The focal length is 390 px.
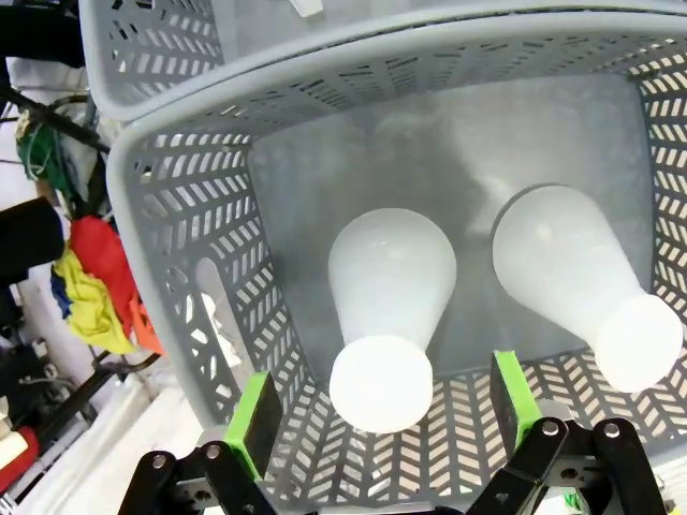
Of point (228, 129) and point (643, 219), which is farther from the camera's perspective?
point (643, 219)

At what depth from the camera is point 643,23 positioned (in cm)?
9.1

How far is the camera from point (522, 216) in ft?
0.71

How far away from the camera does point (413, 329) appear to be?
0.15m

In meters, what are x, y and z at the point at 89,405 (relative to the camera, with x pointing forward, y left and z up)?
(1.573, 1.294, -0.712)

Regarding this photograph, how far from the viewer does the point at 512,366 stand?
0.12 m

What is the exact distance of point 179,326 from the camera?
6.64 inches

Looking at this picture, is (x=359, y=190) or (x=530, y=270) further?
(x=359, y=190)

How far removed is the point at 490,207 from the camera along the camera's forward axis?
24.0 cm

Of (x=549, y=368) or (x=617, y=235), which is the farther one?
(x=549, y=368)

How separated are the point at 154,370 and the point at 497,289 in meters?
1.62

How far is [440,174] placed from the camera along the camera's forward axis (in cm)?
23.9

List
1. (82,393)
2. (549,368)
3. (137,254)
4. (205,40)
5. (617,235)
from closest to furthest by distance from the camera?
(137,254), (205,40), (617,235), (549,368), (82,393)

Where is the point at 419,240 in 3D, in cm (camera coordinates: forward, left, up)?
(22.4, -4.2, 1.3)

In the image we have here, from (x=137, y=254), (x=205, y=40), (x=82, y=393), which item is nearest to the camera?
(x=137, y=254)

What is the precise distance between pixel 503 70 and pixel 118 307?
1.30 m

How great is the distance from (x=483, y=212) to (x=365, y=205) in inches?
3.06

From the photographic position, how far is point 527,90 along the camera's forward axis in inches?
8.33

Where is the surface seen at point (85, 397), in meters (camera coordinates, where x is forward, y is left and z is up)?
(1.230, 1.029, -0.528)

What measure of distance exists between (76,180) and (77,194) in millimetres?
52

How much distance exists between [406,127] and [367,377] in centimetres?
16.2

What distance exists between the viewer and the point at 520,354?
0.27 metres

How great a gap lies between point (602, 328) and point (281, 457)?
0.20 m
